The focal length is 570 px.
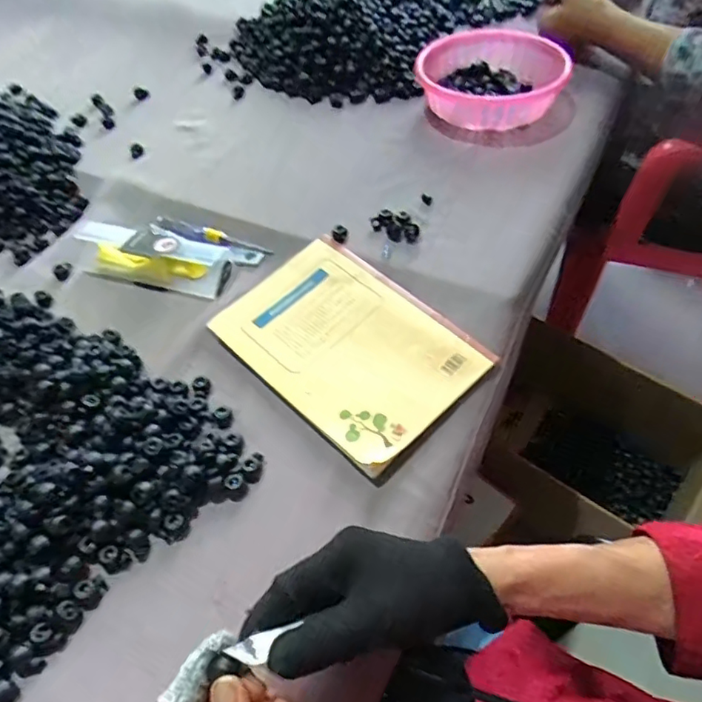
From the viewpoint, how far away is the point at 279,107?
732 millimetres

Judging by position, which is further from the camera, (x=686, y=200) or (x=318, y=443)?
(x=686, y=200)

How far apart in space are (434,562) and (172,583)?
6.93 inches

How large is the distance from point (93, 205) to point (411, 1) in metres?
0.57

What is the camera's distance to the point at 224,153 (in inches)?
27.26

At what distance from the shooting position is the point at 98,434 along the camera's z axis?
424 mm

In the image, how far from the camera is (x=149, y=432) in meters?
0.43

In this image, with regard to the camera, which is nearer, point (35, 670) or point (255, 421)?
point (35, 670)

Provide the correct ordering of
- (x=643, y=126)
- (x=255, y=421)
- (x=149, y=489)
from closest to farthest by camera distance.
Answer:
(x=149, y=489) < (x=255, y=421) < (x=643, y=126)

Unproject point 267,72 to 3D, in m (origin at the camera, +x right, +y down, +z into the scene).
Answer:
(-0.113, -0.377, 0.778)

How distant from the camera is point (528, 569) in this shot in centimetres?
32.2

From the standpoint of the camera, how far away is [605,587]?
32.3 cm

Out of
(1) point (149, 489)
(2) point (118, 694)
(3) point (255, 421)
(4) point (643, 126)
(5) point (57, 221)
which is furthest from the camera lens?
(4) point (643, 126)

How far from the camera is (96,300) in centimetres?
55.7

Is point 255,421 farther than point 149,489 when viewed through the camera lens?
Yes

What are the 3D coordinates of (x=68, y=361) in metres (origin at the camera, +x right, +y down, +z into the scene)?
(-0.231, 0.009, 0.470)

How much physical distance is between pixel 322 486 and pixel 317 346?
0.12 meters

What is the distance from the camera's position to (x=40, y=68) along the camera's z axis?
84.0 cm

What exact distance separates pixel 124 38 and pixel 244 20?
0.18 m

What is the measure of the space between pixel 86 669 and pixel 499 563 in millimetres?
256

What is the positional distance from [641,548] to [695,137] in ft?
1.82

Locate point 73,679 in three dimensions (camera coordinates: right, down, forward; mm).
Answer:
(-166, 197, 344)

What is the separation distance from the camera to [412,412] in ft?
1.42
